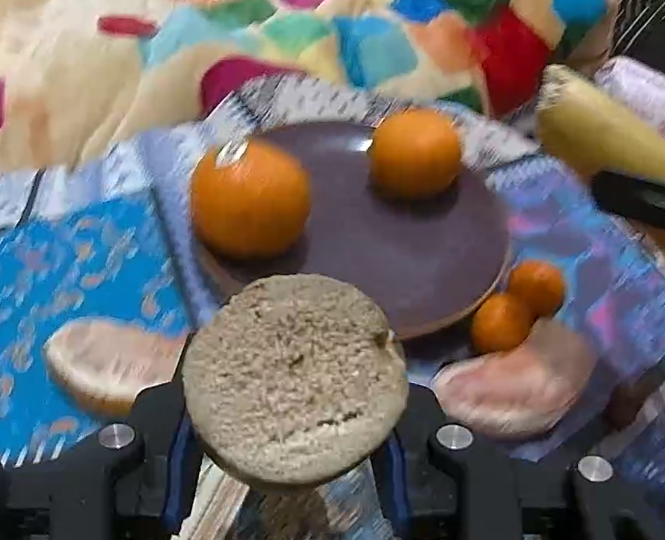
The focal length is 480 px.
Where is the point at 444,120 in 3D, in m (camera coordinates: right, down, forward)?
(0.075, -0.097, 0.298)

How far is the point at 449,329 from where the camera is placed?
256 mm

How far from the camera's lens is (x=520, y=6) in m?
0.600

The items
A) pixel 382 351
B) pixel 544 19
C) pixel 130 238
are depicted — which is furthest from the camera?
pixel 544 19

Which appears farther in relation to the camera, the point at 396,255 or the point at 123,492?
the point at 396,255

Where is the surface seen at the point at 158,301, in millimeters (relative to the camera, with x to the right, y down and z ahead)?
(-94, 18, 248)

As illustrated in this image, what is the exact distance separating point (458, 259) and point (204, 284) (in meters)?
0.149

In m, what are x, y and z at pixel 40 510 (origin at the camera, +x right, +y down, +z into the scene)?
(-0.046, 0.041, 0.060)

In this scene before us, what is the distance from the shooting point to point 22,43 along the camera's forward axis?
0.450 meters

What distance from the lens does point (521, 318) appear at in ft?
0.767

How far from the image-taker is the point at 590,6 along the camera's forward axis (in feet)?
1.841

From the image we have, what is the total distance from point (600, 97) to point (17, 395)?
0.301 metres

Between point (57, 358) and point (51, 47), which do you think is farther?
point (51, 47)

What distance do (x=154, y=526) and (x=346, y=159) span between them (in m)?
0.299

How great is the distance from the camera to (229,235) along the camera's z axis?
23.8cm

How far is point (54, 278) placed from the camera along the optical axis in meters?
0.245

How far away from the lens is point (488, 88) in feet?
2.025

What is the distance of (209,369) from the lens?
9.4cm

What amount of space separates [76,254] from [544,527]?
0.275m

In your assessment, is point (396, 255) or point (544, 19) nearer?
point (396, 255)

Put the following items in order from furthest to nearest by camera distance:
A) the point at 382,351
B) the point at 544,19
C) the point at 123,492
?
1. the point at 544,19
2. the point at 382,351
3. the point at 123,492

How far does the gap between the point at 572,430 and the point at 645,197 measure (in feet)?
0.427

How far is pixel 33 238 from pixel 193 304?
0.119 m
